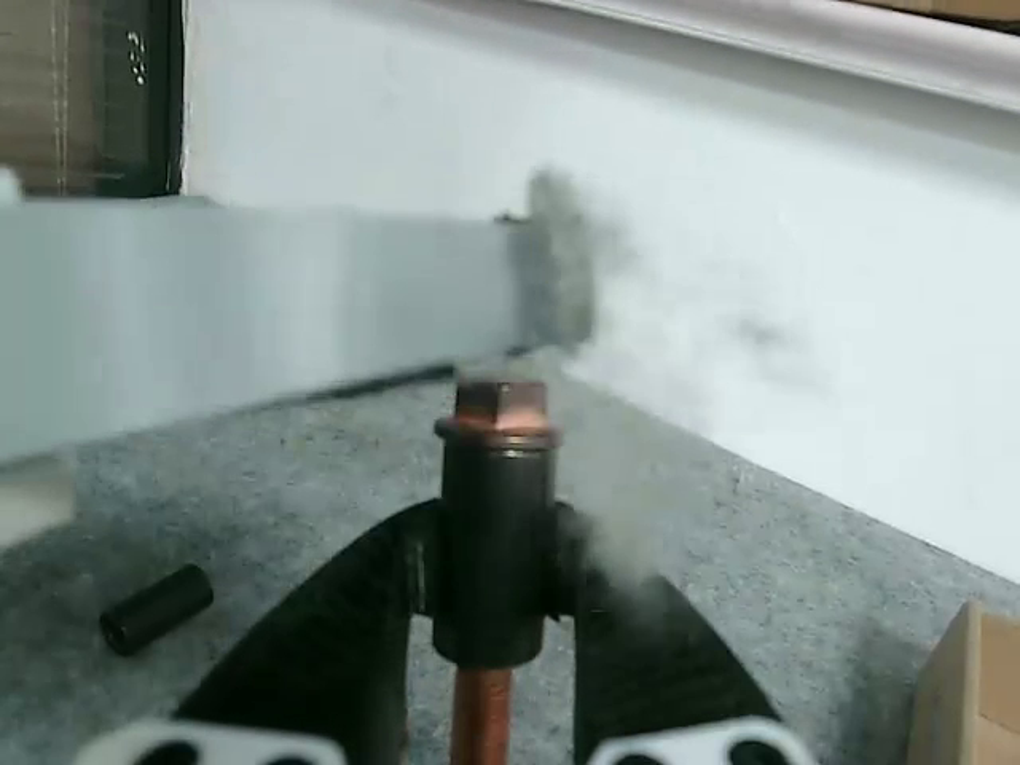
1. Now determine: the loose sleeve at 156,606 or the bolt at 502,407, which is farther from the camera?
The loose sleeve, I'd say.
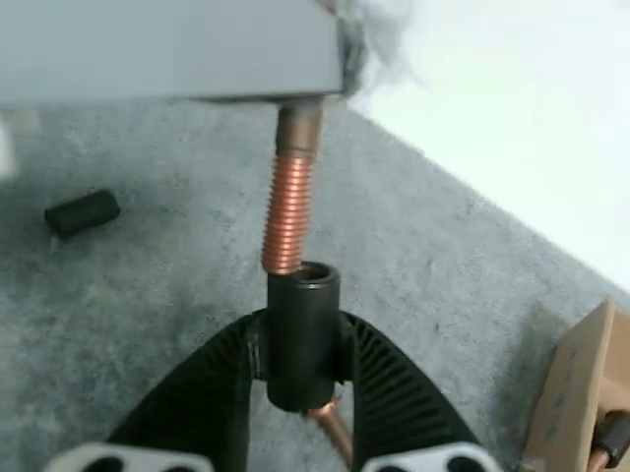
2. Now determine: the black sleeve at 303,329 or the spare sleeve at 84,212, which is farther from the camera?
The spare sleeve, I'd say.
